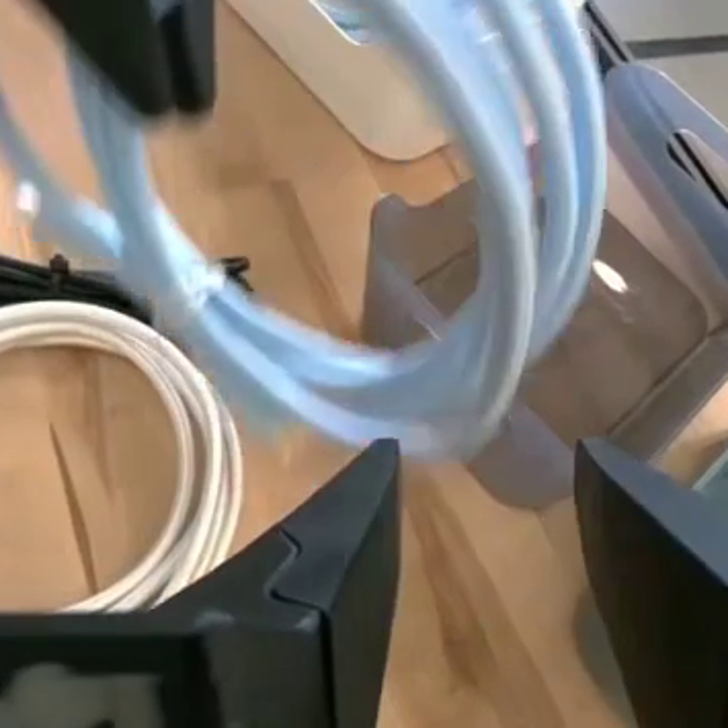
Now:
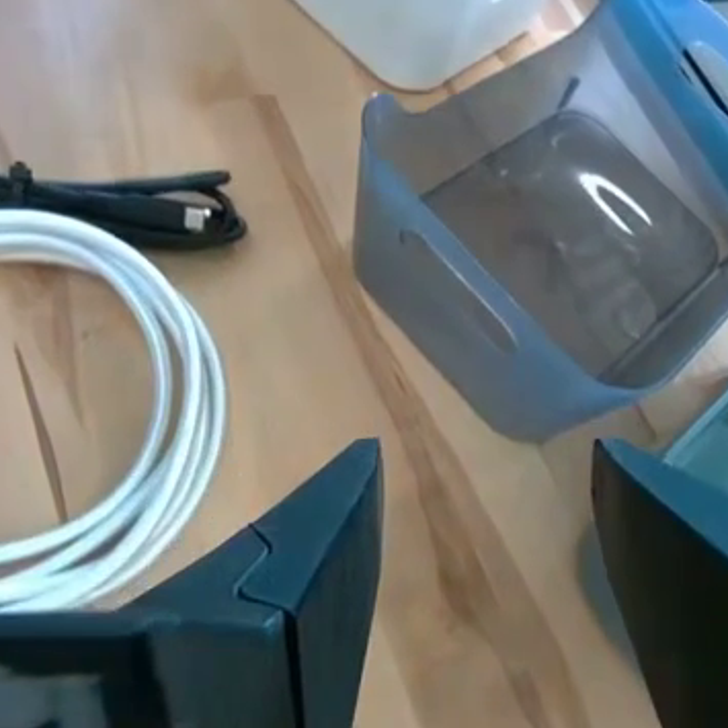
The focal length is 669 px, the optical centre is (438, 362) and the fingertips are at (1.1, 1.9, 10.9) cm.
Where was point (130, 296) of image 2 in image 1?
[154, 375]
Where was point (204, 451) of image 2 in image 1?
[223, 522]
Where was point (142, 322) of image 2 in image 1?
[165, 399]
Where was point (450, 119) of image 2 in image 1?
[450, 204]
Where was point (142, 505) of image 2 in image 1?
[169, 573]
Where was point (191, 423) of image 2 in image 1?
[213, 495]
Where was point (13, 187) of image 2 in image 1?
[52, 278]
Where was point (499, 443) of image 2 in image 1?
[499, 512]
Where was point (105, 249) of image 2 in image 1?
[132, 333]
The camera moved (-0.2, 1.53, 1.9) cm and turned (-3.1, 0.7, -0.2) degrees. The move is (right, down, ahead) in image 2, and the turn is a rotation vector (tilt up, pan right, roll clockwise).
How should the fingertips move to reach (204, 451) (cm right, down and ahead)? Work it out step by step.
Match in image 1: (223, 522)
Lens distortion: small
Corrected for the turn = (223, 522) rotated by (3.1, -0.7, 0.2) degrees = (216, 484)
Disparity in y = 484 − 451 = 33 px
Pixels from centre = 484 − 362 = 122 px
Depth = (focal length × move down − pixels from centre × move ahead) / disparity = (669 × 1.53 − 122 × 1.9) / 33 = (1023.57 − 231.8) / 33 = 791.77 / 33 = 24.0 cm
Right of the camera = (x − centre x) × depth / focal length = (204 − 438) × 24.0 / 669 = -8.4 cm
Down from the camera = (y − centre y) × depth / focal length = (451 − 362) × 24.0 / 669 = 3.2 cm
Offset = (right, down, depth) − fingertips = (-8.4, 3.2, 24.0) − (1.1, 1.9, 10.9) = (-9.5, 1.3, 13.1) cm
Between the fingers? no
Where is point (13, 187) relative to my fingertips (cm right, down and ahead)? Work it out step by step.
Match in image 1: (52, 278)
Lens distortion: small
Corrected for the turn = (52, 278) rotated by (3.1, -0.7, 0.2) degrees = (38, 239)
Disparity in y = 239 − 187 = 52 px
Pixels from centre = 239 − 362 = -123 px
Depth = (focal length × move down − pixels from centre × move ahead) / disparity = (669 × 1.53 − (-123) × 1.9) / 52 = (1023.57 − (-233.7)) / 52 = 1257.27 / 52 = 24.2 cm
Right of the camera ≈ -15.6 cm
Down from the camera ≈ -6.5 cm
Offset = (right, down, depth) − fingertips = (-15.6, -6.5, 24.2) − (1.1, 1.9, 10.9) = (-16.7, -8.4, 13.3) cm
Between the fingers? no
